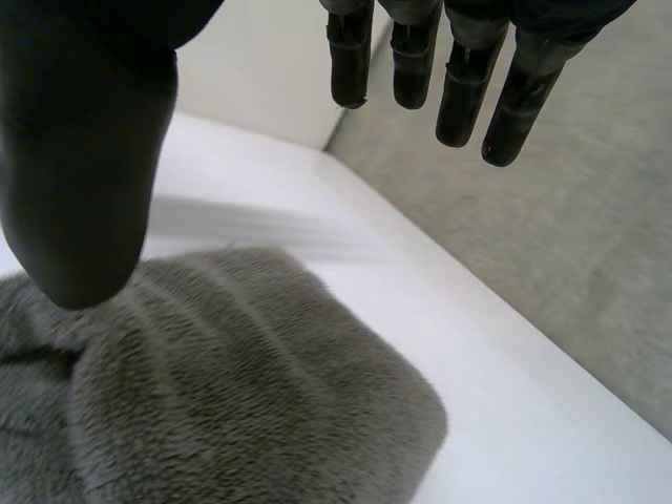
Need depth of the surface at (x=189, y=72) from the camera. around 66.1 centimetres
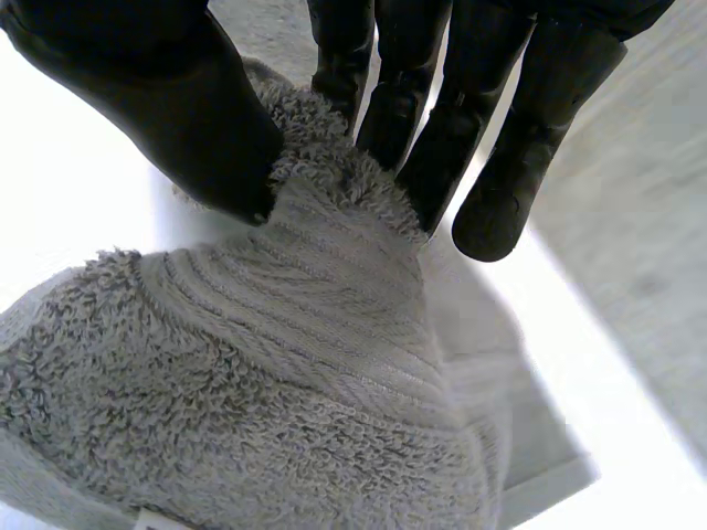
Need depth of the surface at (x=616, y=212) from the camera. around 51.8 centimetres
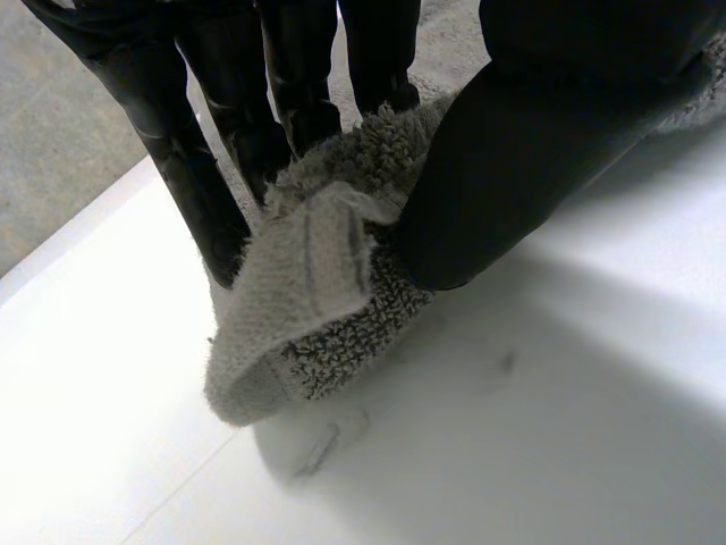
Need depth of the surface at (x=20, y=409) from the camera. around 24.3 centimetres
